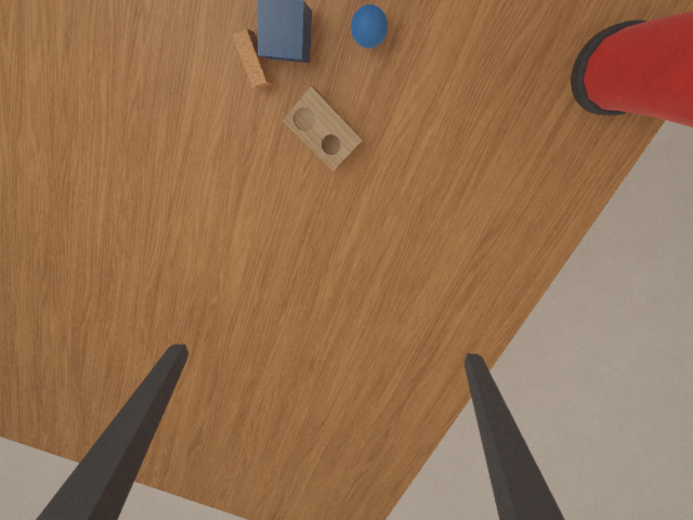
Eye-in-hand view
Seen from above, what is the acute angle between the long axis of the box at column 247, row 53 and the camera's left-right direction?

71 deg

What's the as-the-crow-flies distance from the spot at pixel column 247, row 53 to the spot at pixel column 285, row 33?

5 cm

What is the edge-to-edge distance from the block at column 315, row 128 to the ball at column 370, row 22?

7 cm

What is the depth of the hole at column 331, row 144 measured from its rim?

2 cm

